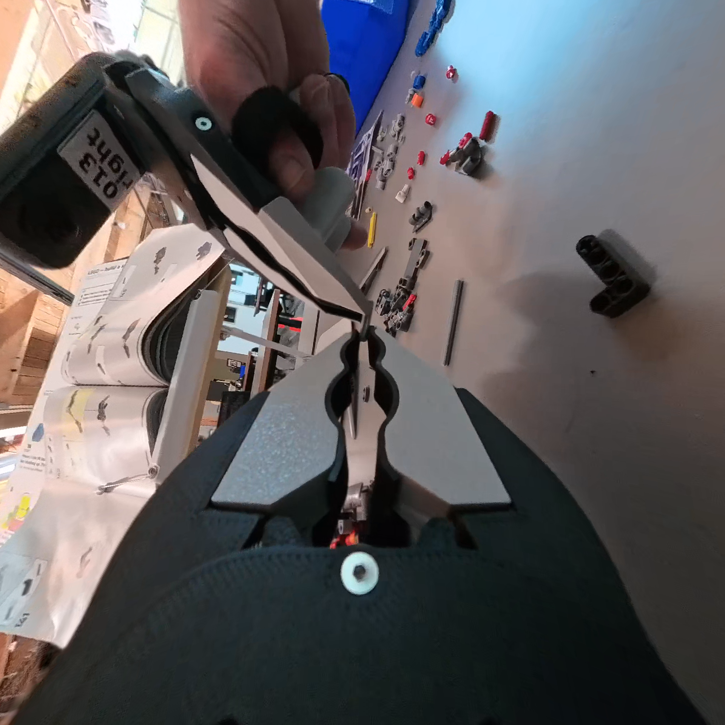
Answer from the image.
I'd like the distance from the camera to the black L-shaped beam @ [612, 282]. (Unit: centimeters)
About 10.6 centimeters from the camera.
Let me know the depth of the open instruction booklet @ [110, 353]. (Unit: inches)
I'd estimate 12.7 inches.
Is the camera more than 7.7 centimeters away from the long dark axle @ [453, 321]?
yes
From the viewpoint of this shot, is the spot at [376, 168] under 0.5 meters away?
yes
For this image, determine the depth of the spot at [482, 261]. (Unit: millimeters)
It's roughly 180 millimeters from the lens.
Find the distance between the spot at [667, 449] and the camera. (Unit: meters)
The spot at [667, 449] sits about 0.091 meters away.
